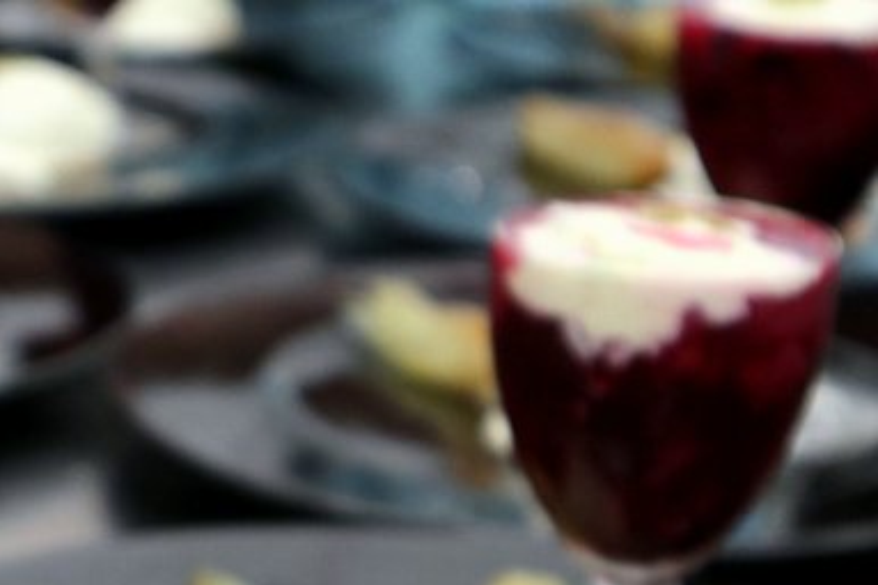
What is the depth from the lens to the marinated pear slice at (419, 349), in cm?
119.3
